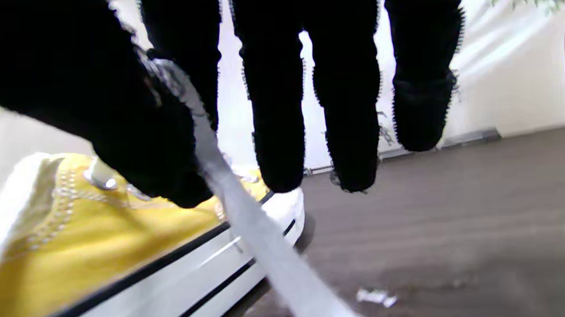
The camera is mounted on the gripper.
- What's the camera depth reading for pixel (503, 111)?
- 348 millimeters
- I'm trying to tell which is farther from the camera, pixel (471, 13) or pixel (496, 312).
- pixel (471, 13)
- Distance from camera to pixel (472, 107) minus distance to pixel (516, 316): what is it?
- 279 millimeters
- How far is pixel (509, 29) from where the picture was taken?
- 321 millimeters
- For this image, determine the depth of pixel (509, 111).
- 345 millimeters
